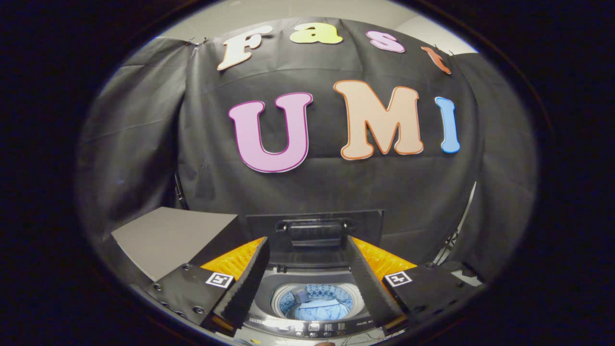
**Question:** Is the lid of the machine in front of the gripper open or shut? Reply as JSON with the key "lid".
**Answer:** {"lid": "open"}

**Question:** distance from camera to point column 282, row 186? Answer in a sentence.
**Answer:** Point column 282, row 186 has a depth from the camera of 54.1 centimeters.

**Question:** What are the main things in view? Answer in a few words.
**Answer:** Colourful letters, black curtain, gripper fingers, washing machine, grey panel

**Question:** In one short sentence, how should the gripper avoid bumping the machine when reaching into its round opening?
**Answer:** Keep the fingers close together and lower them straight down through the middle of the opening, clear of the rim.

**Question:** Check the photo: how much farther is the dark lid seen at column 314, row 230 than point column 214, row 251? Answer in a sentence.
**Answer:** The additional distance from the camera to the dark lid seen at column 314, row 230, beyond point column 214, row 251, is 10.8 centimeters.

